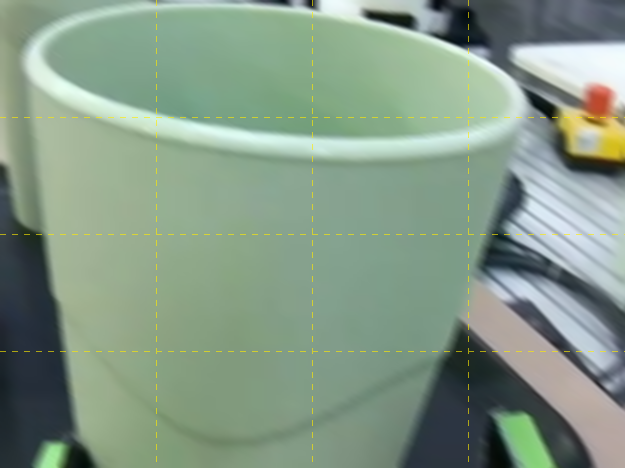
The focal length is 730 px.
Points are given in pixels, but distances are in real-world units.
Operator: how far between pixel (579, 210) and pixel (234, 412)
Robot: Best guess: 0.733 m.
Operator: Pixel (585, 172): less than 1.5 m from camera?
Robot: Yes.
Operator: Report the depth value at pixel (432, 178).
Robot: Close to 0.088 m.
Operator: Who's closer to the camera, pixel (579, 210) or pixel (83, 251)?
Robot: Pixel (83, 251) is nearer the lens.
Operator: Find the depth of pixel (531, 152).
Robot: I'd estimate 0.897 m.
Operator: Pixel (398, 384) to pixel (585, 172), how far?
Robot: It's about 0.820 m.
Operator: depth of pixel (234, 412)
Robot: Close to 0.099 m.
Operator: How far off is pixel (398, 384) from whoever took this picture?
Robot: Roughly 0.107 m.
